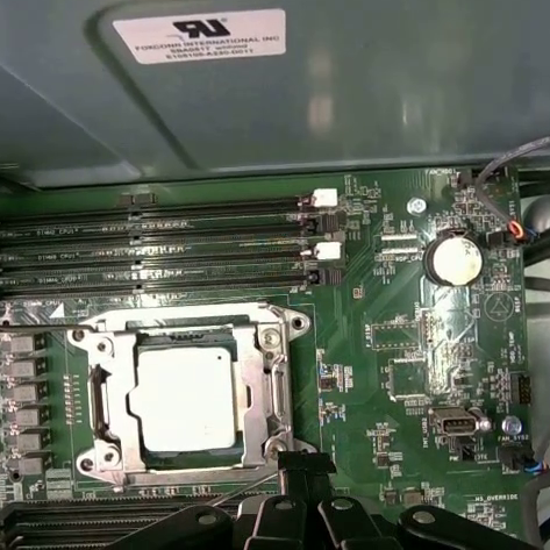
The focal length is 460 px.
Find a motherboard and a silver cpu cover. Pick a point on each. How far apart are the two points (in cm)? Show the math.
Motherboard: pixel (119, 349), depth ≈ 19.0 cm
Silver cpu cover: pixel (185, 376), depth ≈ 18.8 cm
Offset across the image ≈ 3.0 cm
Depth offset = 19.0 − 18.8 = 0.2 cm
Distance = √(offset across the image² + depth offset²) = √(3.0² + 0.2²) = 3.0 cm
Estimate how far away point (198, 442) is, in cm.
18.9
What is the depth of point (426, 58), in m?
0.099
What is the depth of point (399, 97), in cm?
12.0
